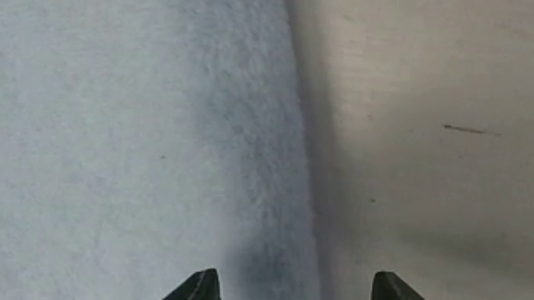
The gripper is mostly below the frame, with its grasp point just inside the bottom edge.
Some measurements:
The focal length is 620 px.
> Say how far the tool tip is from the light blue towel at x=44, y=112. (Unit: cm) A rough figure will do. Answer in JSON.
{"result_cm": 11}
